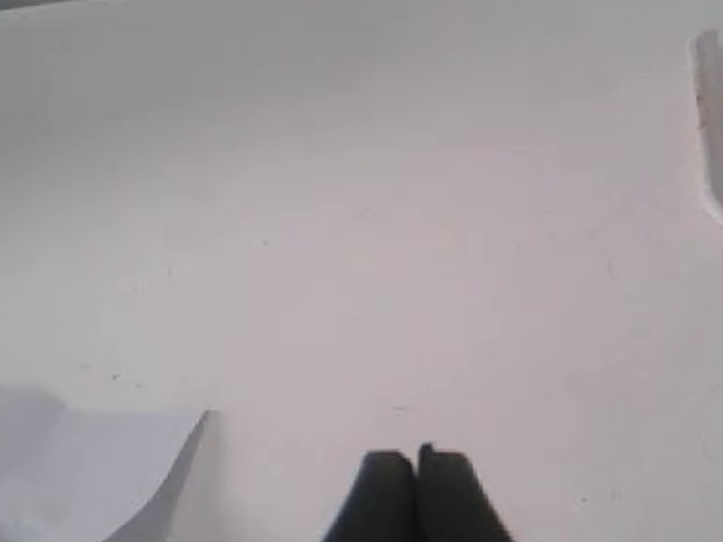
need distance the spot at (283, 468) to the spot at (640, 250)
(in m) 0.190 m.
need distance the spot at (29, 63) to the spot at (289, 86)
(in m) 0.176 m.
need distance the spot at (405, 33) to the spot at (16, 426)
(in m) 0.348 m.
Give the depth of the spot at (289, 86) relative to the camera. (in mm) 563 mm.
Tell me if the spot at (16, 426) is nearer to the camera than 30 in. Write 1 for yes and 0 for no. 1
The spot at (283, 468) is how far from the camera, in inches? 13.8 in.
